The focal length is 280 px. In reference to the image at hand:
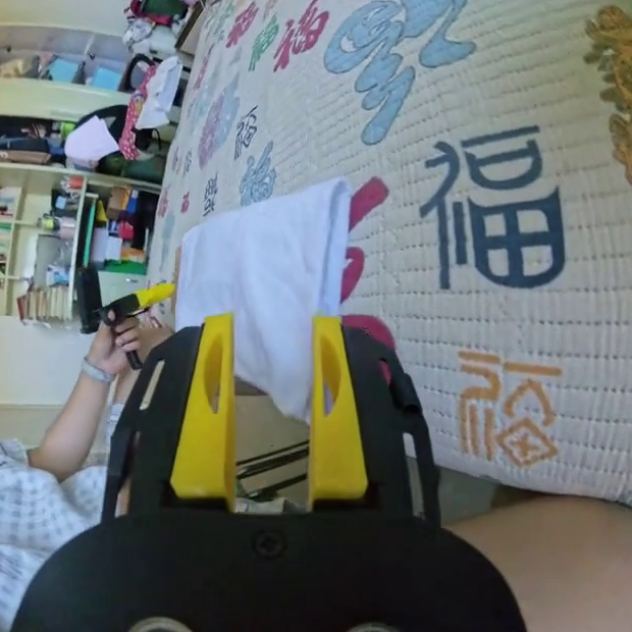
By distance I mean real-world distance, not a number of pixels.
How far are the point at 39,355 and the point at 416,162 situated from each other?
3.65 meters

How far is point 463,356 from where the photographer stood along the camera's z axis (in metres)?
0.16

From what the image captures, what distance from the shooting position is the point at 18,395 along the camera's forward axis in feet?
6.35

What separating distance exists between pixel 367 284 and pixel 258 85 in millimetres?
414

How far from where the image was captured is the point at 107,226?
7.635ft

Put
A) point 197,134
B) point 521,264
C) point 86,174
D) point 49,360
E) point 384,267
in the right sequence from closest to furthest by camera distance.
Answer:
1. point 521,264
2. point 384,267
3. point 197,134
4. point 86,174
5. point 49,360

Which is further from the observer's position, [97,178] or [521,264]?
[97,178]

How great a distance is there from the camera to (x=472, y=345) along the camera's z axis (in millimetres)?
158

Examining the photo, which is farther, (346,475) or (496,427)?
(496,427)

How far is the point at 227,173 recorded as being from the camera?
1.452 feet

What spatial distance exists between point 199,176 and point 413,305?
0.59m

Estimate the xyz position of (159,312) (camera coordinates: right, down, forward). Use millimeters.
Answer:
(-434, -13, 718)

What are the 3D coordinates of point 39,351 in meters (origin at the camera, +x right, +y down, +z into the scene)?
(-2.963, 0.366, 2.130)

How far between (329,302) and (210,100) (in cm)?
70.1

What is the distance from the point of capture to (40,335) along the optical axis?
2.14 meters

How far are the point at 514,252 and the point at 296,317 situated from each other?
0.539 ft

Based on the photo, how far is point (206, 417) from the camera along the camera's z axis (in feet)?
0.23

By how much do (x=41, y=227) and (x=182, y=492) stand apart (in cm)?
354.6

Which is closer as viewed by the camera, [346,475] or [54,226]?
[346,475]

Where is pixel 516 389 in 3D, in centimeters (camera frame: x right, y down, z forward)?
(11.3, 3.9, 13.7)

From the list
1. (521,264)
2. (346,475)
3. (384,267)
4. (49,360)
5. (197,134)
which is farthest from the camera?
(49,360)

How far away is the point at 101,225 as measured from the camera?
90.51 inches

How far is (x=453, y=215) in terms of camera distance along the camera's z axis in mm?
167
